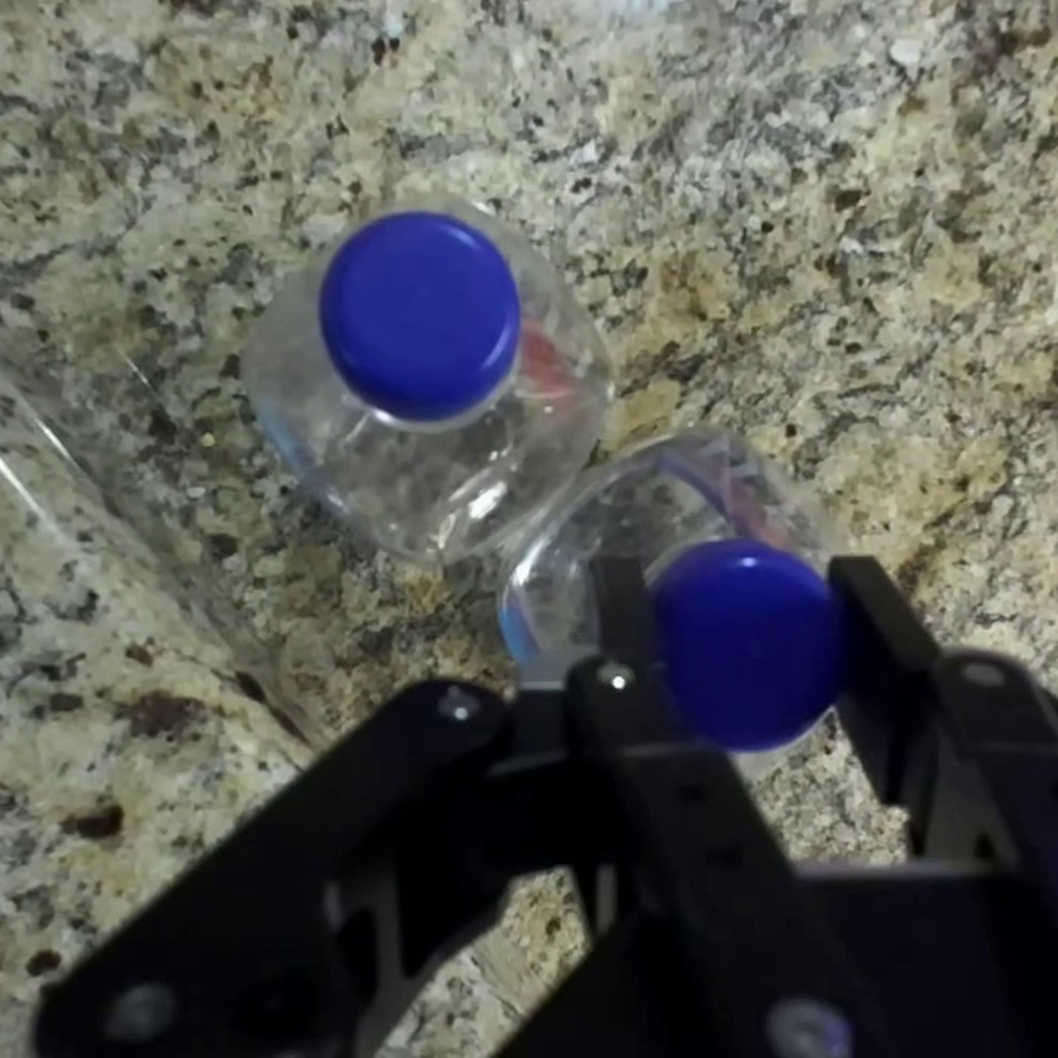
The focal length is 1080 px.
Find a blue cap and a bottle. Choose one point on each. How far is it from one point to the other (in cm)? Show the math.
Blue cap: pixel (420, 310), depth: about 15.6 cm
Bottle: pixel (428, 379), depth: about 15.6 cm
Difference across the image: about 1.0 cm
Depth difference = 15.6 - 15.6 = 0.0 cm
Total distance = sqrt(difference across the image^2 + depth difference^2) = sqrt(1.0^2 + 0.0^2) = 1.0 cm
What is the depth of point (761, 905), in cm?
8.2
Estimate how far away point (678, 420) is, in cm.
34.3
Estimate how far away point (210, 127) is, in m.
0.336
